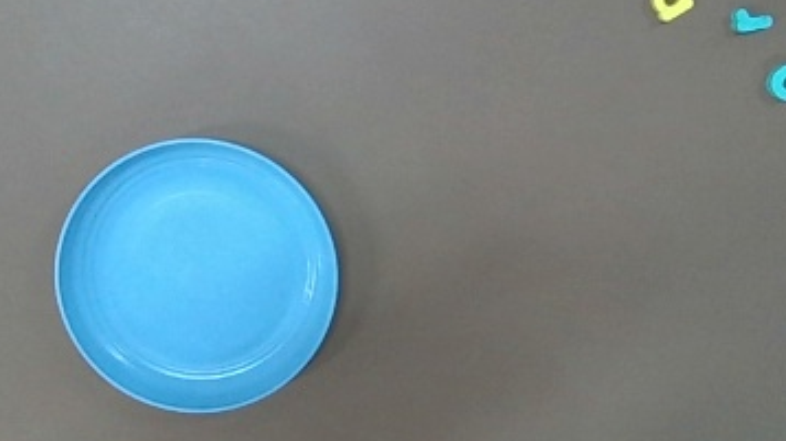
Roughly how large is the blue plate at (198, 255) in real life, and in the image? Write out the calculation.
Physical size ≈ 19.8 cm
Edge pixels: (55, 275), (337, 275)
Size in pixels = 337 - 55 = 282 px
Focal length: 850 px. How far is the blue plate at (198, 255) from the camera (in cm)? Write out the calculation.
Distance = focal length · physical size / size in pixels = 850 · 19.8 / 282 = 59.7 cm
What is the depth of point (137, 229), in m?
0.608
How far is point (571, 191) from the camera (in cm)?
61.5
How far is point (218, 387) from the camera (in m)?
0.619
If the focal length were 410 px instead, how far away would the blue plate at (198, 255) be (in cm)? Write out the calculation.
Distance = focal length · physical size / size in pixels = 410 · 19.8 / 282 = 28.8 cm
